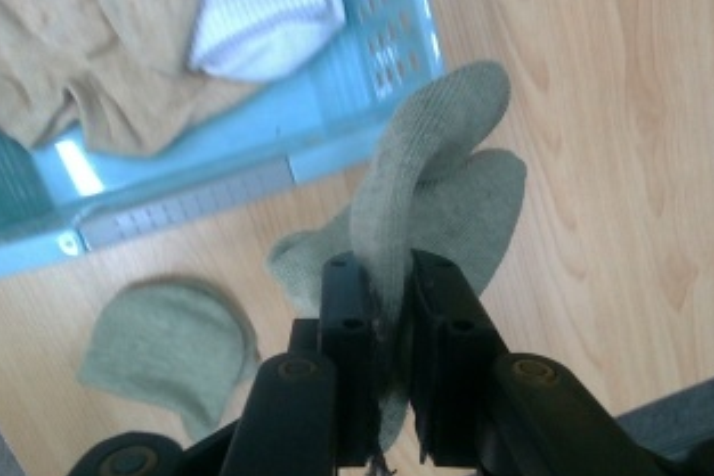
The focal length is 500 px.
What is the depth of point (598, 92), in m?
0.283
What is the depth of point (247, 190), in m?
0.183
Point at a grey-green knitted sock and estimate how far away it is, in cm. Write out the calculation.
Location: (172, 356)
Edge pixels: (101, 312), (237, 382)
Span in the image = √((237 − 101)² + (382 − 312)²) = 153 px
Physical span ≈ 7.9 cm
Depth = focal length × physical span ÷ span in the image = 500 × 7.9 ÷ 153 = 25.8 cm
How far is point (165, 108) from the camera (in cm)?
24.1
